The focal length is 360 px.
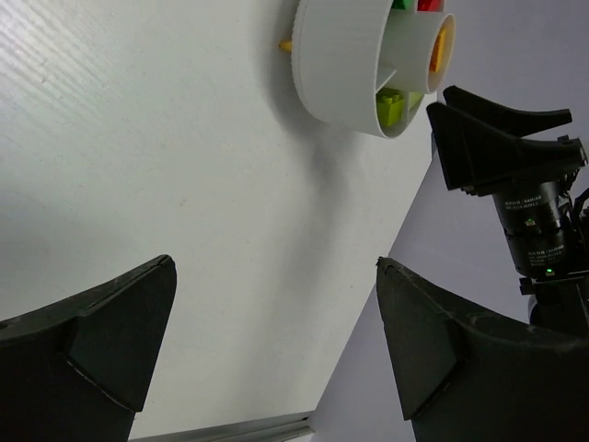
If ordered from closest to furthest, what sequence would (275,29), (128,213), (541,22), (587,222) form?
(128,213) < (275,29) < (587,222) < (541,22)

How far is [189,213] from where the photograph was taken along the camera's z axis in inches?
11.53

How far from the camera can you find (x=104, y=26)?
195 millimetres

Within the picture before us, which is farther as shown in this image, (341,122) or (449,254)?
(449,254)

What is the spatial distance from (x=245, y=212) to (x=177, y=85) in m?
0.141

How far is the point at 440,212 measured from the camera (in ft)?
3.009

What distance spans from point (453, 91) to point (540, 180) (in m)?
0.134

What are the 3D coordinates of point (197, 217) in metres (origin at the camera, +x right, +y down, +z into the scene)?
(-0.075, -0.006, 0.302)

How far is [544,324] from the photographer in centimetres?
33.8

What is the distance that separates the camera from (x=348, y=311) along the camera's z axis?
2.465ft

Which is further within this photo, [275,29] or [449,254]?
[449,254]

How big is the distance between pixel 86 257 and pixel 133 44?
135 mm

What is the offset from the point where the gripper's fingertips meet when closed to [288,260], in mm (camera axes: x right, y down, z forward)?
(7, 28, 308)

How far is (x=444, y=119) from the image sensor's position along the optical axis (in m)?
0.321

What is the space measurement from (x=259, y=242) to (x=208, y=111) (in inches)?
6.29

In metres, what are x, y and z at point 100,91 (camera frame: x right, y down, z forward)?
(-0.107, -0.076, 0.205)

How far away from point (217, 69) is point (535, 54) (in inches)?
22.38

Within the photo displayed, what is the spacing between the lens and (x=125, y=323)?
105 mm

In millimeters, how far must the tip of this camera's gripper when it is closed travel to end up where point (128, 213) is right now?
145

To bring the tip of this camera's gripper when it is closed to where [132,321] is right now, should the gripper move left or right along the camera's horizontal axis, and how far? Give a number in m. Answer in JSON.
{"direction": "left", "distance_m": 0.042}

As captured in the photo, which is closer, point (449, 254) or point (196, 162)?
point (196, 162)

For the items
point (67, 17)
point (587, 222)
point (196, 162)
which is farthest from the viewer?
point (587, 222)

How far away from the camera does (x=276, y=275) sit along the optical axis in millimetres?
445

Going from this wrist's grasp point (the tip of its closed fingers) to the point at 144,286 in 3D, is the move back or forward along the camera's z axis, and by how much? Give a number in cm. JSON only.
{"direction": "back", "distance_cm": 3.2}

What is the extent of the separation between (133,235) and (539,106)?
2.411ft

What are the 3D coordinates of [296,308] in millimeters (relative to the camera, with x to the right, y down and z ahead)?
(14, 122, 529)

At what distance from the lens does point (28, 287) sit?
0.682 feet
